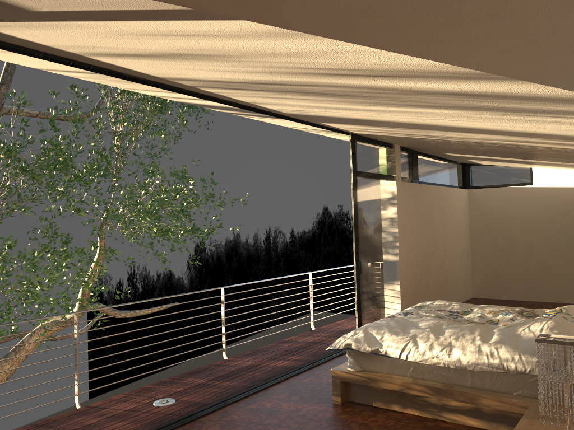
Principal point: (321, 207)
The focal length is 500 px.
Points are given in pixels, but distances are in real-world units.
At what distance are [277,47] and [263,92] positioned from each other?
130 cm

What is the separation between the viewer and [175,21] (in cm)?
202

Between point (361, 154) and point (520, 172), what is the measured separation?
403 cm

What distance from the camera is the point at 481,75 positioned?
2.41 m

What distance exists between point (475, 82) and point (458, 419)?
2315 millimetres

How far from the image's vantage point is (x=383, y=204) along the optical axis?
637 cm

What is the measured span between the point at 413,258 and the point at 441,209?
1346 mm

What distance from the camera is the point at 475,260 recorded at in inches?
354

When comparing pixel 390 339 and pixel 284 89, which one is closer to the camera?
pixel 284 89

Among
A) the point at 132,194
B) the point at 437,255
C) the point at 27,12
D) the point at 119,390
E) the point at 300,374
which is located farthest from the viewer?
the point at 119,390

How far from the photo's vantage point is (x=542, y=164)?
298 inches

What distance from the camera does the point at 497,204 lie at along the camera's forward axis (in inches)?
346

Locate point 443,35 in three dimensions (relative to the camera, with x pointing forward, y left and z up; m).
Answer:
(1.99, -0.49, 0.69)

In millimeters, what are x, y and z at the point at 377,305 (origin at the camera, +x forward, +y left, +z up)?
(6117, -688, -1209)

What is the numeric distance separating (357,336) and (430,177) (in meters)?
4.48

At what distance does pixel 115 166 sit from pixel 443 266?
5.50m

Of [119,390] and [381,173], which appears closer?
[381,173]

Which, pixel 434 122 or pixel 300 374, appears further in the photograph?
pixel 300 374

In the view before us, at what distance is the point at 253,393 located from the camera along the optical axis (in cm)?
422

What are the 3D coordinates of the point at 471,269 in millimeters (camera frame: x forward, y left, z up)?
(9031, -2723, -1131)

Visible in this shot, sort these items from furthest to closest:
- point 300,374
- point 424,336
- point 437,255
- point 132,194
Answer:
point 437,255 → point 132,194 → point 300,374 → point 424,336

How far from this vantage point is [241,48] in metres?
2.36

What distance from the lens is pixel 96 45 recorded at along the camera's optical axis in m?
2.60
